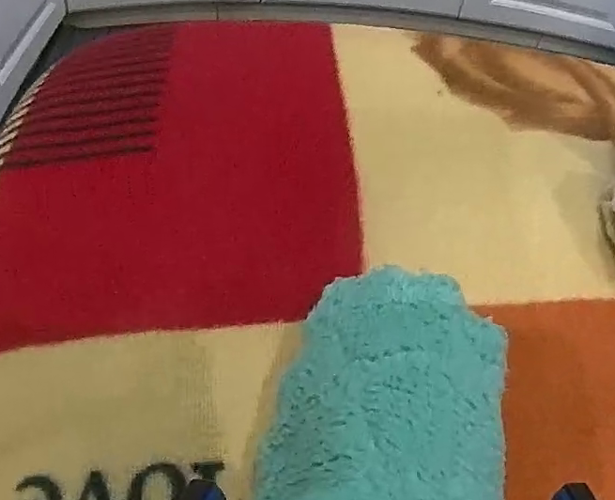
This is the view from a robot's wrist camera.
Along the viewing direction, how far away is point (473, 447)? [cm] Looks like 10.3 centimetres.
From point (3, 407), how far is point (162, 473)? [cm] I get 5.1 centimetres.
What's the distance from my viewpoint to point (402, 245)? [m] 0.181 metres, roughly.
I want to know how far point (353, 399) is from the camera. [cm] The depth is 11.0 centimetres.
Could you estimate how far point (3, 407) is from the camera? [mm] It's roughly 139 millimetres from the lens.
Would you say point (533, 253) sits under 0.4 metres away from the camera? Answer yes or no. yes
